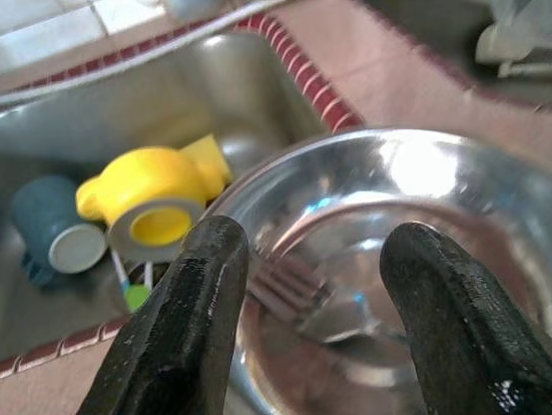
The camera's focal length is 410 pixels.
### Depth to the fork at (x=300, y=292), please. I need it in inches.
Roughly 6.6 in.

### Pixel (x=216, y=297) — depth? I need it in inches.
Roughly 2.8 in.

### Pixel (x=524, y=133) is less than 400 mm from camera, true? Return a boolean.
True

